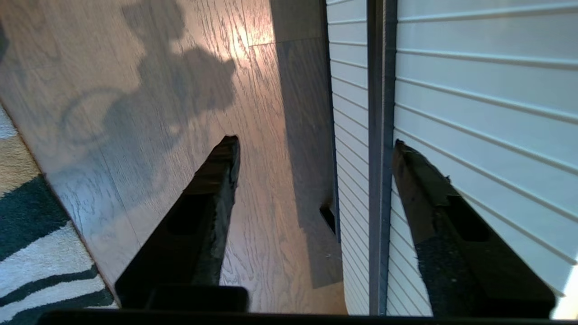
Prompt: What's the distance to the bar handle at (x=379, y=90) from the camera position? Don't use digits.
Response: twenty-five centimetres

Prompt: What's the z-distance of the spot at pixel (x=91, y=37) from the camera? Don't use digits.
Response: forty centimetres

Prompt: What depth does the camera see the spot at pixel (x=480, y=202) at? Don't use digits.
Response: eighteen centimetres

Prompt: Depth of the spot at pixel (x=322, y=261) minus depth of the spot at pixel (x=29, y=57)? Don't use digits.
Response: twenty-eight centimetres

